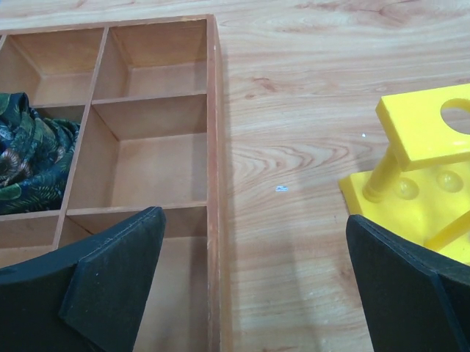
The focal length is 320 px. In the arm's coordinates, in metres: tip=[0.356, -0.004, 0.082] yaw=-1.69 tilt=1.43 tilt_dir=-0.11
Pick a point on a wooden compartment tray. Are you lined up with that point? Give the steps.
Wooden compartment tray: at (124, 77)
Spot straight below the gripper: (262, 263)
Gap right in the picture ~ -0.123 m
Gap up in the picture ~ 0.161 m
Picture right, in the arm's axes = (cos(yaw), sin(yaw)) = (cos(-1.69), sin(-1.69)) = (-0.119, -0.993)
Picture up, in the arm's axes = (-sin(yaw), cos(yaw)) = (0.993, -0.119)
Move = gap right * picture right + gap up * picture up = -0.123 * (-0.119, -0.993) + 0.161 * (0.993, -0.119) = (0.175, 0.103) m
New position = tip + move = (0.356, -0.004) + (0.175, 0.103) = (0.531, 0.099) m
Length of the move = sqrt(0.175**2 + 0.103**2) = 0.203 m
Lined up (within 0.02 m)? 0.203 >= 0.02, so no
